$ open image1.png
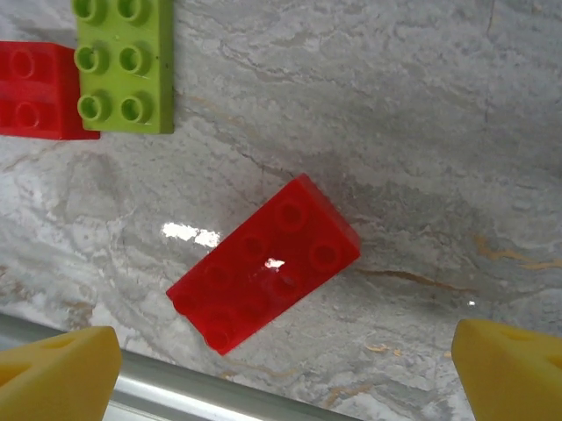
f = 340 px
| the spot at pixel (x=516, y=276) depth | 11.5 cm |
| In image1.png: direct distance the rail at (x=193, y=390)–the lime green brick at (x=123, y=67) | 13.8 cm |
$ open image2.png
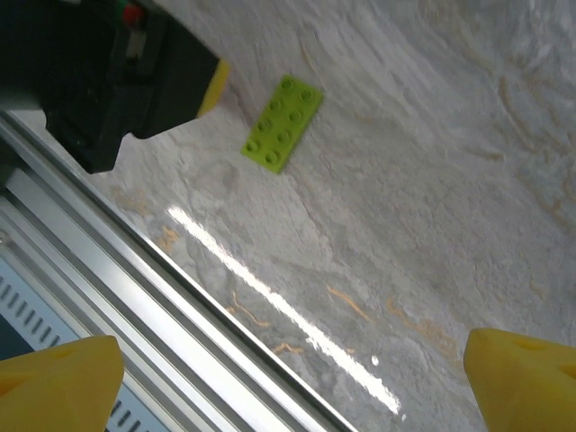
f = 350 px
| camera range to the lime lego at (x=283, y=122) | 24.1 cm |
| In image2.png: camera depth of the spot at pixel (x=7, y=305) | 30.6 cm |
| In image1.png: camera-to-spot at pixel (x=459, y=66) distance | 10.5 cm |
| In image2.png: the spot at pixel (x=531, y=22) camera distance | 21.8 cm |
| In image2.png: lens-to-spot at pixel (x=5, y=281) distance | 30.6 cm |
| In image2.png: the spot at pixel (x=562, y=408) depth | 6.3 cm |
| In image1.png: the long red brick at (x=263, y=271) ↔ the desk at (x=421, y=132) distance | 6.9 cm |
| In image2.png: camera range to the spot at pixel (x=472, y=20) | 22.5 cm |
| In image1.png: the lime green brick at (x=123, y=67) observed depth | 11.4 cm |
